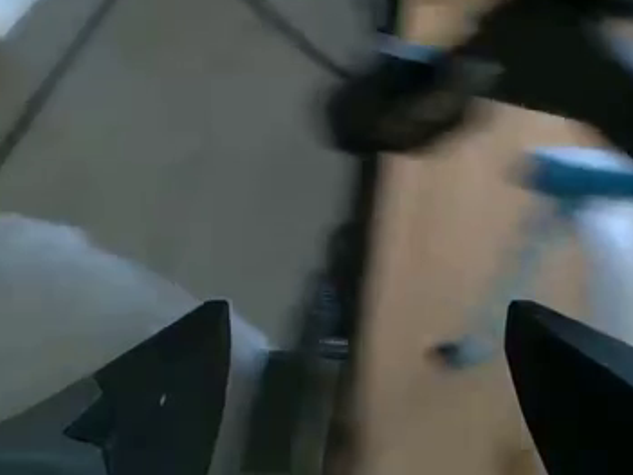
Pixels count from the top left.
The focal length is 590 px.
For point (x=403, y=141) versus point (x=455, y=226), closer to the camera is point (x=403, y=141).
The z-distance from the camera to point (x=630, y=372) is 7.5 centimeters.
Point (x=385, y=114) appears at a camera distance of 18.3 centimeters.
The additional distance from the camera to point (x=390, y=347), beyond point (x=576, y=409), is 16.5 centimeters.
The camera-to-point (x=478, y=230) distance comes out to 27.6 centimeters.
